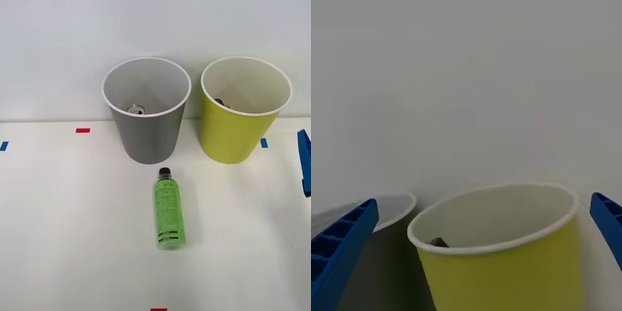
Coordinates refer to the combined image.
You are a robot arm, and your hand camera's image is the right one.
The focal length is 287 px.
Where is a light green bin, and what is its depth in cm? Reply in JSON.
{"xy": [507, 266], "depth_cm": 25.8}
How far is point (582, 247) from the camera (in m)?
0.43
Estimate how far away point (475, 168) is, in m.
0.46
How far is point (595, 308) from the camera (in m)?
0.44
